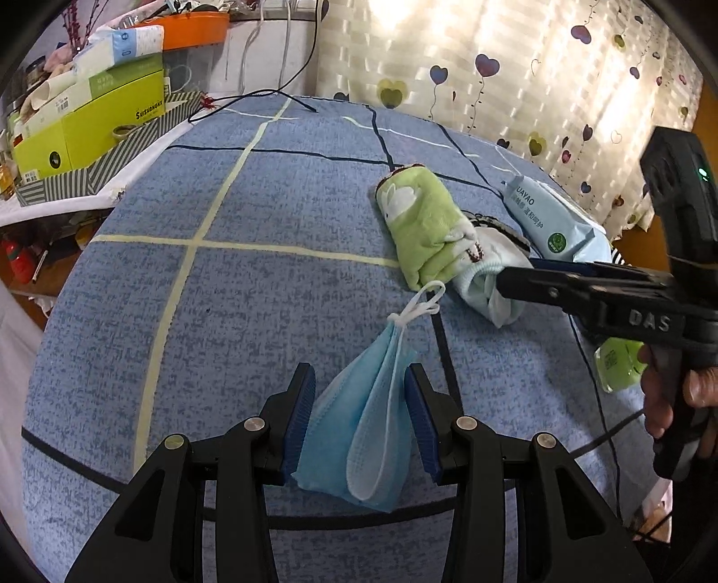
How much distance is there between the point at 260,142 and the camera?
0.27 meters

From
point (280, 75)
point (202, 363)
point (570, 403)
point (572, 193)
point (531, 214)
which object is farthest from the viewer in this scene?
point (572, 193)

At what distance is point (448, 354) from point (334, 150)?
10.11 inches

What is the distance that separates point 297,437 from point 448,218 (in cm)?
14.3

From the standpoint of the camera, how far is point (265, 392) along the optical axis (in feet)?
0.40

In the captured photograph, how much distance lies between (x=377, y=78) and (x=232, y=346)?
0.60 metres

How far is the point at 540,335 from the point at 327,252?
17.9 centimetres

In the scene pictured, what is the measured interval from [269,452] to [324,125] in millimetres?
403

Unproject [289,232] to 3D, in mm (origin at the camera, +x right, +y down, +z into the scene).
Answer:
(-48, -48, 189)

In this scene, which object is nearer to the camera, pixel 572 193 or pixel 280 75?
pixel 280 75

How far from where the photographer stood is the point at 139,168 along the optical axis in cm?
21.0

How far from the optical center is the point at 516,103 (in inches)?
19.07

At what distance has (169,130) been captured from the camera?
290 millimetres

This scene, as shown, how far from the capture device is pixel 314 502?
3.79 inches

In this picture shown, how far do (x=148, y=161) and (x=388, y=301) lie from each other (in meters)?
0.31

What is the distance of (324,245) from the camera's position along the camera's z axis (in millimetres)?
189

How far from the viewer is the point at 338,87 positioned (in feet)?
1.45

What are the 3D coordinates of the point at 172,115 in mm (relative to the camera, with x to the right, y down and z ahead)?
(-283, -286, 280)

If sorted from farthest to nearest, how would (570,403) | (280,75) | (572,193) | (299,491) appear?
1. (572,193)
2. (280,75)
3. (570,403)
4. (299,491)

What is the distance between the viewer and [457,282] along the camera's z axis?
0.17m

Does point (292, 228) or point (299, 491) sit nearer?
point (299, 491)

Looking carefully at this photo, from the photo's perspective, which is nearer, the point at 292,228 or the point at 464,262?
the point at 464,262

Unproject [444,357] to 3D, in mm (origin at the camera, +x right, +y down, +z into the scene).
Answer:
(52, 34, 155)
